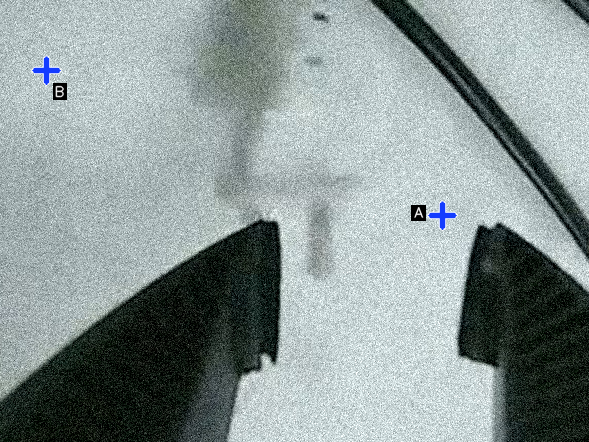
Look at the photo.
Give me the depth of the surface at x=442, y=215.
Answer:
approx. 0.174 m
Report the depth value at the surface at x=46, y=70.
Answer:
approx. 0.164 m
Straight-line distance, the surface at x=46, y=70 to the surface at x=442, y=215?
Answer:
approx. 0.077 m
